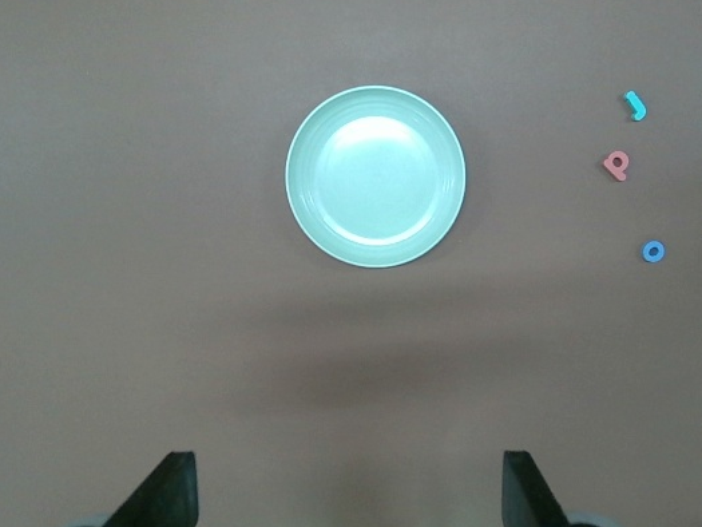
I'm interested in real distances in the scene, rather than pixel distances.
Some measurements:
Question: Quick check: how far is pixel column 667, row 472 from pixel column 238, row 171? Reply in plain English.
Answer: Pixel column 667, row 472 and pixel column 238, row 171 are 65 cm apart.

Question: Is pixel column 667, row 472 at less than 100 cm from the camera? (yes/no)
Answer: yes

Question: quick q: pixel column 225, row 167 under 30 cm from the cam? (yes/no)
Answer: no

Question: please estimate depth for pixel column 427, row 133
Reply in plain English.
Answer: The estimated depth of pixel column 427, row 133 from the camera is 57 cm.

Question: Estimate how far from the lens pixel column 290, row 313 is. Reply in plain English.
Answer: Pixel column 290, row 313 sits 63 cm from the camera.

